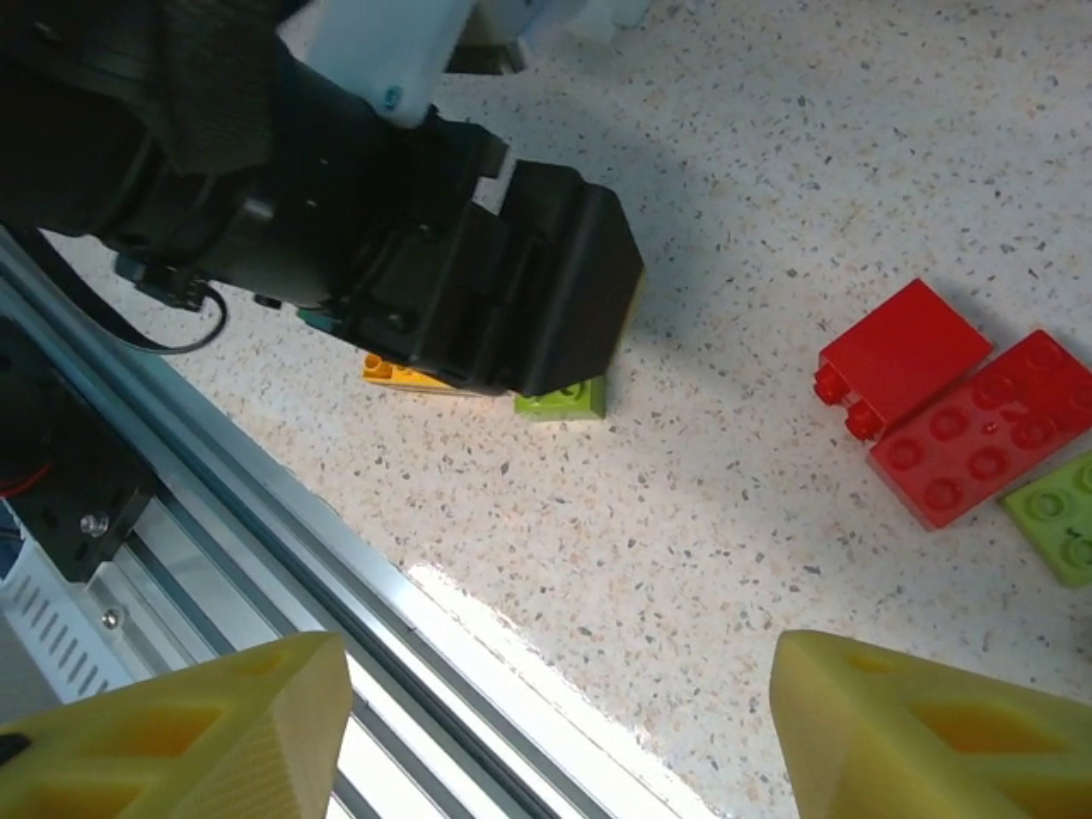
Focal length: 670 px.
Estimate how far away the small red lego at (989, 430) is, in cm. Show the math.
True size ≈ 3.1 cm
Opposite edges: (959, 386), (1019, 473)
Apparent size = √((1019 - 959)² + (473 - 386)²) = 106 px
Distance from the camera = focal length × true size / apparent size = 670 × 3.1 / 106 = 19.6 cm
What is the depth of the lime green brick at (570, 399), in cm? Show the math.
True size ≈ 3.5 cm
Opposite edges: (515, 403), (604, 398)
Apparent size = √((604 - 515)² + (403 - 398)²) = 89 px
Distance from the camera = focal length × true size / apparent size = 670 × 3.5 / 89 = 26.3 cm
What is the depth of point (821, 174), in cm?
25.9
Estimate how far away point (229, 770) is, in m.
0.061
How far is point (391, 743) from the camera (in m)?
0.272
